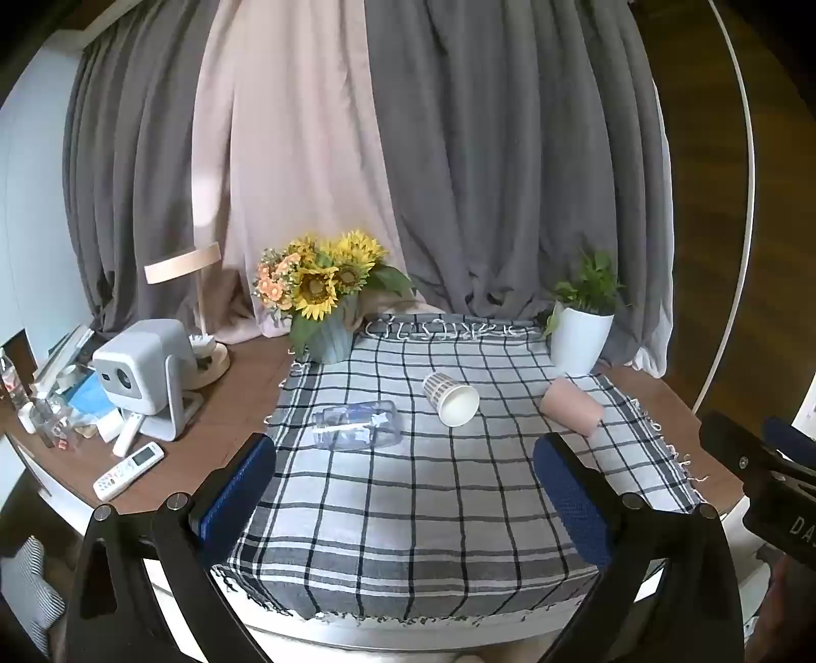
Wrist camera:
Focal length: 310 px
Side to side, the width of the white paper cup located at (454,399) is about 0.066 metres.
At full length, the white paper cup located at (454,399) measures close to 0.097 metres.
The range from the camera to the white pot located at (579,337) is 0.576 metres.
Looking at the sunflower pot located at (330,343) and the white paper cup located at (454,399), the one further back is the sunflower pot.
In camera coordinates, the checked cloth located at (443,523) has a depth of 0.338 metres.
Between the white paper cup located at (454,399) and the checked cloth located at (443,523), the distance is 0.203 metres.
